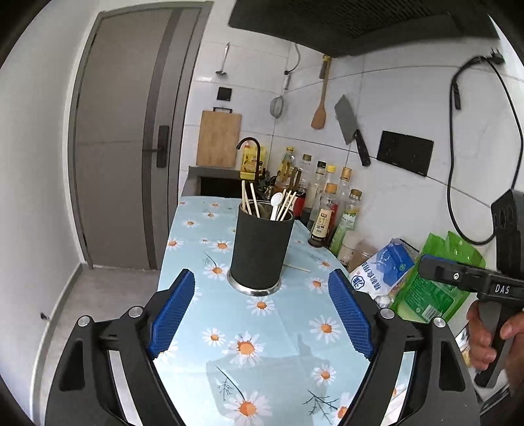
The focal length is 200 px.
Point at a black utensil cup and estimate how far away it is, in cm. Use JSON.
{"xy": [261, 240], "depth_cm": 35.0}
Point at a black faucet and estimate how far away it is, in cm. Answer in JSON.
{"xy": [250, 138], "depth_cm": 110.6}
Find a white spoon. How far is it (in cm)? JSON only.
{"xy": [277, 197], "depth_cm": 41.6}
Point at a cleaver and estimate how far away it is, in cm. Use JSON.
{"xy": [346, 117], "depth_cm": 59.6}
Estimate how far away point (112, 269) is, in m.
1.400
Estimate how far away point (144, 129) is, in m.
1.071
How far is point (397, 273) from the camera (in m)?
0.364
